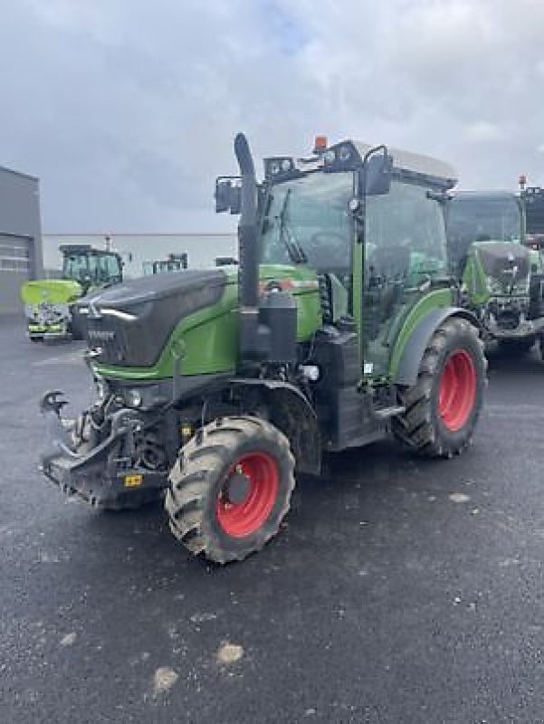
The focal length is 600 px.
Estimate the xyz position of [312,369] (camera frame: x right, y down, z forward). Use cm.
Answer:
(27, 5, 399)

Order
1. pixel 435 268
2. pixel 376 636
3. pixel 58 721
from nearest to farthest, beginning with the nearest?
pixel 58 721, pixel 376 636, pixel 435 268

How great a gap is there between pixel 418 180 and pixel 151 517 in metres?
3.22

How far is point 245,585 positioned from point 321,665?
0.70 meters

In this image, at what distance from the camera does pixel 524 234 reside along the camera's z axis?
9836 mm

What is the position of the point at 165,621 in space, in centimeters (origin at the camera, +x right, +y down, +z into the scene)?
(-50, 121, 280)

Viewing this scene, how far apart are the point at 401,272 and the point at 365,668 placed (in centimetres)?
303

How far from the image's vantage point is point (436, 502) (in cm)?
407

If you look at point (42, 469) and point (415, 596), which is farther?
point (42, 469)

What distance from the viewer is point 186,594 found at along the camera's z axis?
3.01m

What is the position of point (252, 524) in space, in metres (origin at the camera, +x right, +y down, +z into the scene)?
(-0.11, 0.94, 3.45)

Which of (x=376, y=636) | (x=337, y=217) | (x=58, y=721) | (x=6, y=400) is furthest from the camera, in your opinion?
(x=6, y=400)

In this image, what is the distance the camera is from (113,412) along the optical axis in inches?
143

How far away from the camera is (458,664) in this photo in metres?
2.45

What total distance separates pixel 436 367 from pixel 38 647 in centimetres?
325

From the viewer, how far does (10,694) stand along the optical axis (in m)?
2.34

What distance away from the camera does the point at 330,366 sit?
4.03 m

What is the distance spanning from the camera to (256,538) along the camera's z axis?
11.0 feet

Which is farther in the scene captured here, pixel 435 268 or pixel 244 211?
pixel 435 268

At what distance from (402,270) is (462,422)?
1.43 m

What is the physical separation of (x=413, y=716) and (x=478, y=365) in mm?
3513

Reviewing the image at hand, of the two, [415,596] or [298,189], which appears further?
[298,189]

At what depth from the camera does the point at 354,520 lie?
3818mm
